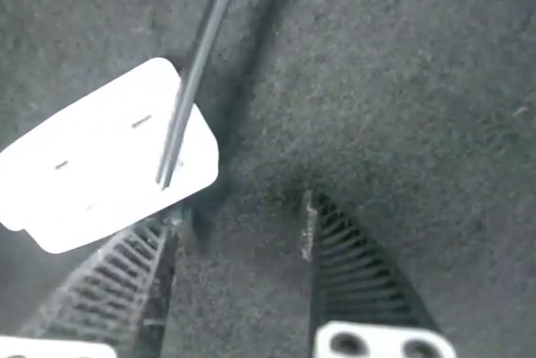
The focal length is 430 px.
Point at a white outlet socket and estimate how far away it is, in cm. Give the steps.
Pixel: (101, 169)
Edge pixels: (65, 107), (131, 224)
Span in the image = √((131 − 65)² + (224 − 107)²) = 134 px
Physical span ≈ 3.4 cm
Depth = focal length × physical span / span in the image = 430 × 3.4 / 134 = 10.9 cm
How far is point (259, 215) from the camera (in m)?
0.12
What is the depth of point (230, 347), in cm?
13.2
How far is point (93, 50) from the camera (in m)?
0.11
